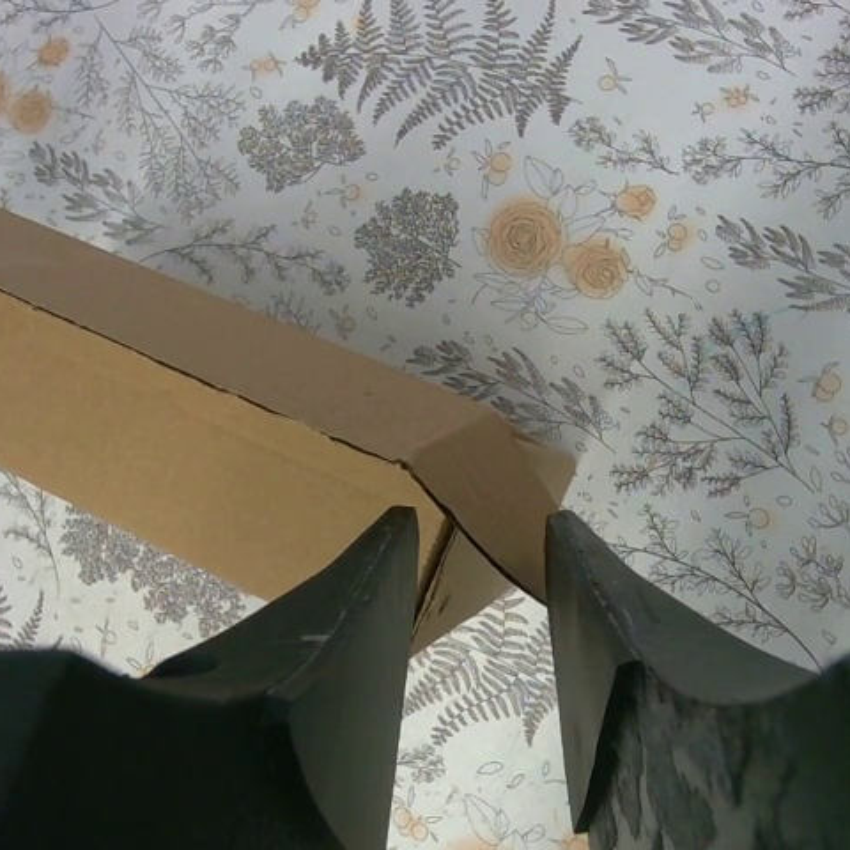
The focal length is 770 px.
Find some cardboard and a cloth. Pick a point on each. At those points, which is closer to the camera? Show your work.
Cardboard: pixel (208, 425), depth ≈ 20.0 cm
Cloth: pixel (578, 199), depth ≈ 38.4 cm
Comparison: 20.0 < 38.4
Closer to the camera: cardboard
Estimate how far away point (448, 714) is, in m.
0.365
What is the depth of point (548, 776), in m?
0.352
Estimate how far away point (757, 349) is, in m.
0.357
